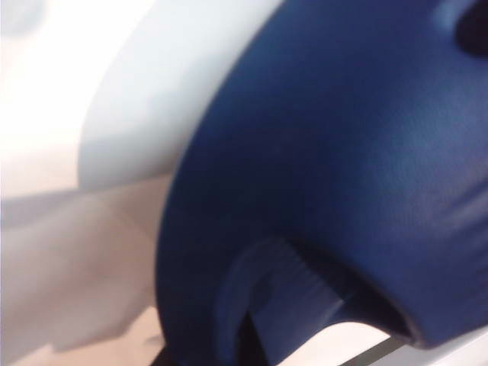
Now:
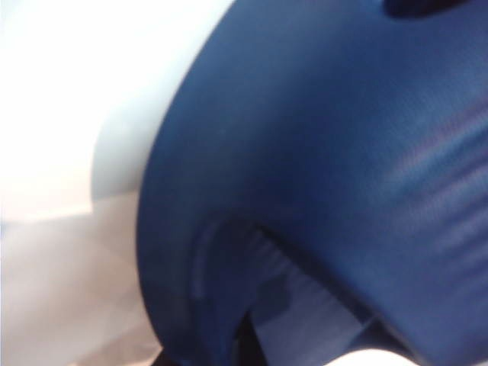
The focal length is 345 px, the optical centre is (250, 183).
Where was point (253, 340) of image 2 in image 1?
on the gripper
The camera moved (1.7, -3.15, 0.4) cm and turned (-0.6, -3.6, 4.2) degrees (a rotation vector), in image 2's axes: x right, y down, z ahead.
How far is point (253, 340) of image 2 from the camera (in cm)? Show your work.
In image 1: it moves with the camera, so can't triangulate
Estimated depth ≈ 8.3 cm
